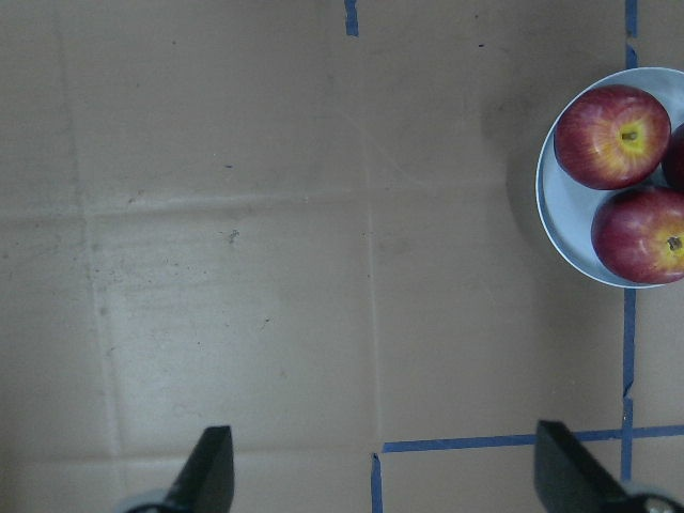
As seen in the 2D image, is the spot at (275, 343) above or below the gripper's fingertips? above
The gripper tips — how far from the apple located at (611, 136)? about 12.0 in
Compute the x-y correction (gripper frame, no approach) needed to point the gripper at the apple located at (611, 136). 7.0 in right, then 4.9 in up
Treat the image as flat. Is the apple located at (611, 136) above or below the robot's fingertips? above
